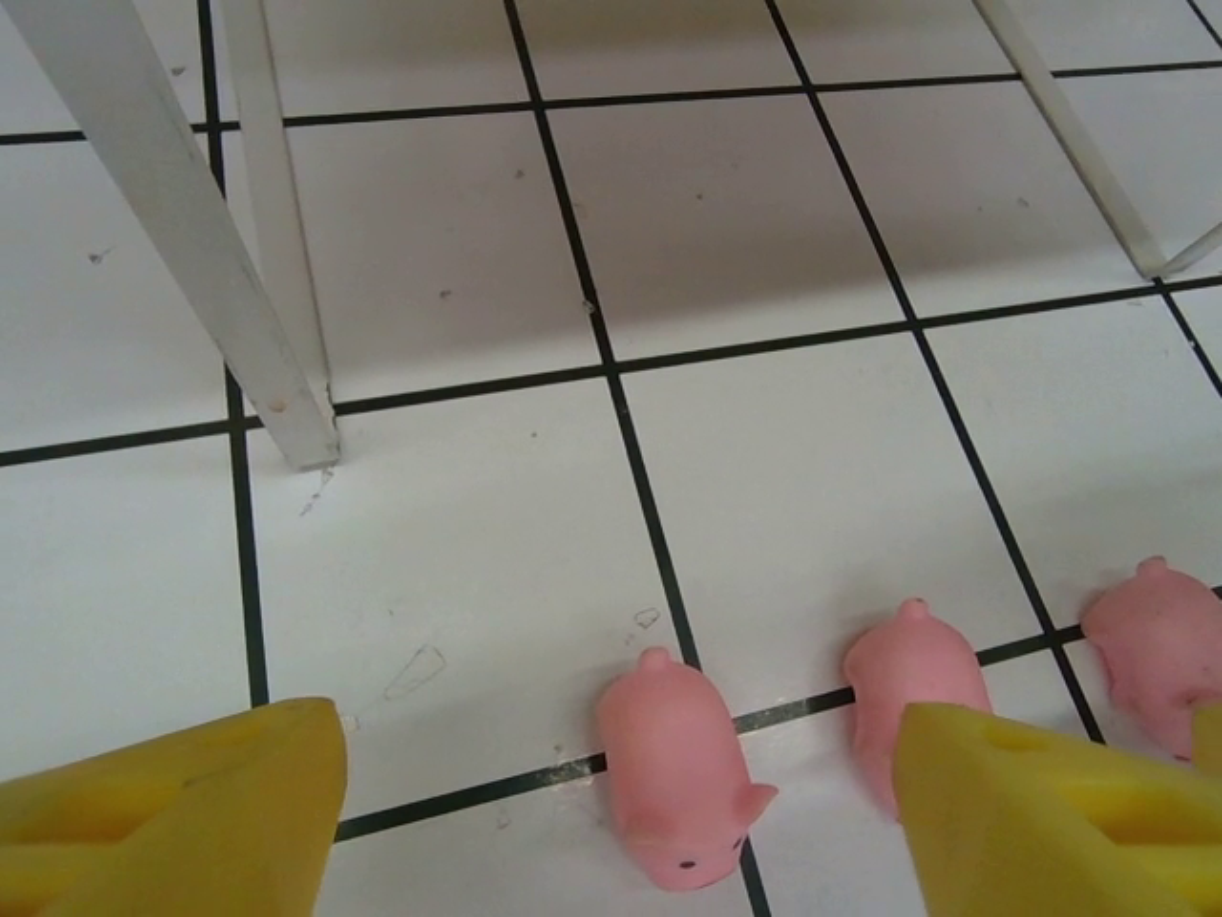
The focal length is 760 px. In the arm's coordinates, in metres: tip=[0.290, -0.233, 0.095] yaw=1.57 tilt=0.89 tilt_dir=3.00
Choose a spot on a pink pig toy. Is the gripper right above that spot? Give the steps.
Pink pig toy: pixel (684, 797)
Spot straight below the gripper: (546, 765)
Gap right in the image ≈ 0.025 m
Gap up in the image ≈ -0.007 m
Image right, in the arm's axes = (cos(yaw), sin(yaw)) = (cos(1.57), sin(1.57)) = (0.001, 1.000)
Image up, in the arm's axes = (-sin(yaw), cos(yaw)) = (-1.000, 0.001)
Move = gap right × image right + gap up × image up = 0.025 × (0.001, 1.000) + (-0.007) × (-1.000, 0.001) = (0.007, 0.025) m
New position = tip + move = (0.290, -0.233) + (0.007, 0.025) = (0.297, -0.208) m
Distance to move = √(0.007² + 0.025²) = 0.026 m
Lined up (within 0.02 m)? 0.026 ≥ 0.02, so no
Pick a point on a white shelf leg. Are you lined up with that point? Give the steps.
White shelf leg: pixel (96, 52)
Spot straight below the gripper: (546, 765)
Gap right in the image ≈ -0.065 m
Gap up in the image ≈ 0.069 m
Image right, in the arm's axes = (cos(yaw), sin(yaw)) = (cos(1.57), sin(1.57)) = (0.001, 1.000)
Image up, in the arm's axes = (-sin(yaw), cos(yaw)) = (-1.000, 0.001)
Move = gap right × image right + gap up × image up = -0.065 × (0.001, 1.000) + 0.069 × (-1.000, 0.001) = (-0.069, -0.065) m
New position = tip + move = (0.290, -0.233) + (-0.069, -0.065) = (0.221, -0.298) m
Distance to move = √((-0.069)² + (-0.065)²) = 0.095 m
Lined up (within 0.02 m)? 0.095 ≥ 0.02, so no
